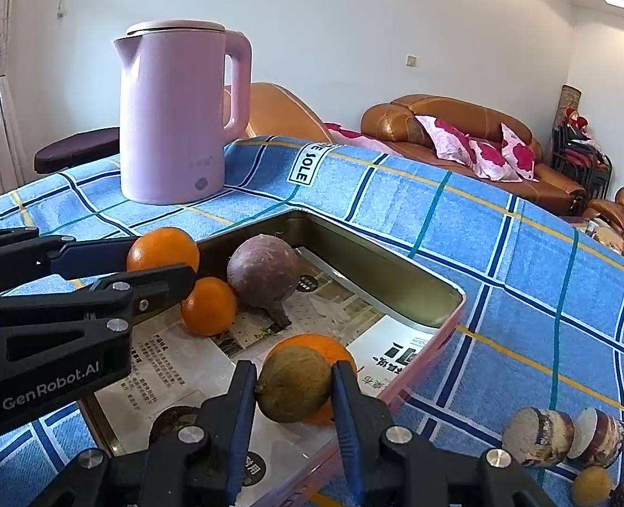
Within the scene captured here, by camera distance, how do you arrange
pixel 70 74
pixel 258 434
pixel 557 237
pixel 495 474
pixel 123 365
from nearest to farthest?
pixel 495 474 → pixel 123 365 → pixel 258 434 → pixel 557 237 → pixel 70 74

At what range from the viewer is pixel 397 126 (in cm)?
218.2

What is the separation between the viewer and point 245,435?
8.4 centimetres

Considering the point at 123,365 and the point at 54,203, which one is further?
the point at 54,203

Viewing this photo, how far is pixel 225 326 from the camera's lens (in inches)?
7.59

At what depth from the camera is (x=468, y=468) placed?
64 millimetres

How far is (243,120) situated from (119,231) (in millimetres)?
251

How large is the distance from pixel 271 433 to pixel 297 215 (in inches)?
6.60

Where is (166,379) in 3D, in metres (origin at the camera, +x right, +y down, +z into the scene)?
(-0.081, 0.070, 0.165)

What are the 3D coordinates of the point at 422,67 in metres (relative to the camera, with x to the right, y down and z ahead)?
(0.916, -1.532, 2.359)

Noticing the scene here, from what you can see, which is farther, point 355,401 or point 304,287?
point 304,287

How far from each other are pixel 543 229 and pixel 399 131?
6.895ft

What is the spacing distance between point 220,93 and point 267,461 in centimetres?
37.6

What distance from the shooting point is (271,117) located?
1.086 metres

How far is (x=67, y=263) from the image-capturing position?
0.130 meters

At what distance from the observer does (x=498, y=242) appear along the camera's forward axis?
11.43 inches

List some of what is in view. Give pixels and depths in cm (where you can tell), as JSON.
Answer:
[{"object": "purple round fruit", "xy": [263, 271], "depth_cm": 19.9}, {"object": "small yellow fruit", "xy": [591, 487]}, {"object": "pink kettle", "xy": [176, 114], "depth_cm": 32.5}, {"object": "brown-green round fruit", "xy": [293, 384], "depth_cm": 10.6}]

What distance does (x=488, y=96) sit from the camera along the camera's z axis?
2680 mm
